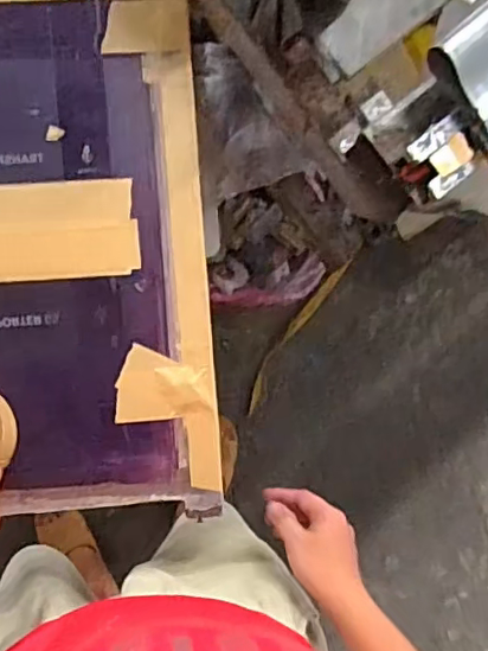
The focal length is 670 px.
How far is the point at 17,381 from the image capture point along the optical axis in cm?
63.9

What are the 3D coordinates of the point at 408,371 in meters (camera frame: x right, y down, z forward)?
(0.350, 0.109, 1.499)

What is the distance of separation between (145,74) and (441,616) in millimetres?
1257

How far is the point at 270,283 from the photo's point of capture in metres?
1.163

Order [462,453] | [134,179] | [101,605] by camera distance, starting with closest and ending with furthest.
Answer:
[101,605], [134,179], [462,453]

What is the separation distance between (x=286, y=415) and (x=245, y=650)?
106.6cm

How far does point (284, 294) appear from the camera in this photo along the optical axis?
1172mm

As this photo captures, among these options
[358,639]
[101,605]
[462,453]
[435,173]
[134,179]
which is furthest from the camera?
[462,453]

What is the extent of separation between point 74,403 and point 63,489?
8.6cm

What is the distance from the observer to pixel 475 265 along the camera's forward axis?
4.979ft

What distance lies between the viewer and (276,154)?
2.302ft

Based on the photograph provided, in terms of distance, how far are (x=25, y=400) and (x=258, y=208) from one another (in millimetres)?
620

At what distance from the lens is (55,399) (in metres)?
0.646

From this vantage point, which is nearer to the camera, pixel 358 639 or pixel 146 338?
pixel 358 639

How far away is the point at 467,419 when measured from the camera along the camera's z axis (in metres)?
1.506

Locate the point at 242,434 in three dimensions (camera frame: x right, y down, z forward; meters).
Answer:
(-0.005, 0.231, 1.387)

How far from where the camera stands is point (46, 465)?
0.632m

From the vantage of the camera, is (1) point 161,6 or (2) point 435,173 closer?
(2) point 435,173

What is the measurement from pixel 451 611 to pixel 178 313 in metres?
1.123

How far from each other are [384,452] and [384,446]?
13mm

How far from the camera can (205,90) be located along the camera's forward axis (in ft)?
2.289

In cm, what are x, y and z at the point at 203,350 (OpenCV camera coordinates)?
(-4.2, 2.7, 66.6)
